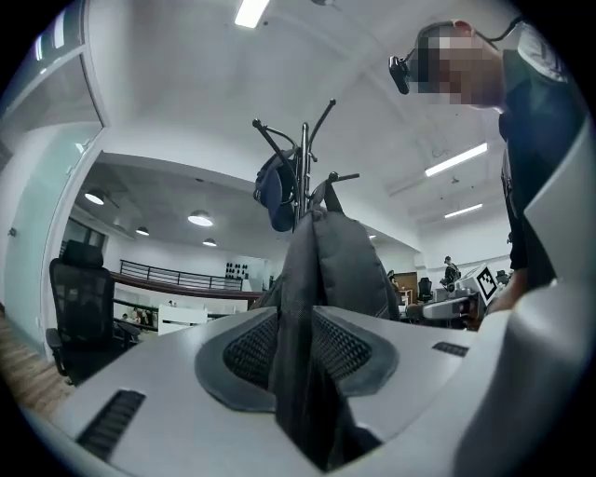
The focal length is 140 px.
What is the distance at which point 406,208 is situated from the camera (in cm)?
371.7

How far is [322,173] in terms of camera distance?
6.963 ft

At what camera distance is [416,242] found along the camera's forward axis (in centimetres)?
399.7

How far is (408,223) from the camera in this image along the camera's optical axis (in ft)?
12.19

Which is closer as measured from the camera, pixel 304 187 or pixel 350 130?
pixel 304 187

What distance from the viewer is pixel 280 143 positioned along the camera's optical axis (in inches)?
74.13

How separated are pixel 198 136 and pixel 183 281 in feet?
19.94

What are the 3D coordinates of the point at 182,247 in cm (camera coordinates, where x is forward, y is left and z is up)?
(515.7, 482.0, -39.6)

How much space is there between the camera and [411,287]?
14.606ft

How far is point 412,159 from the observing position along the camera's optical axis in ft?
7.53

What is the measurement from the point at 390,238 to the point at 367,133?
7.872 feet

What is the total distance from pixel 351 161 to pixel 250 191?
2.24 m

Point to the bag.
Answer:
(340, 261)

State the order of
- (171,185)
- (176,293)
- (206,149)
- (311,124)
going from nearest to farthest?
(176,293)
(206,149)
(311,124)
(171,185)

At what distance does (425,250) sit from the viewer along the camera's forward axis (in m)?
4.06

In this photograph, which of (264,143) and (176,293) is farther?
(264,143)

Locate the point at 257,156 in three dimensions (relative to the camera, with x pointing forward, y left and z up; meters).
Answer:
(1.616, 0.472, 1.049)

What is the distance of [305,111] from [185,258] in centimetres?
659.4
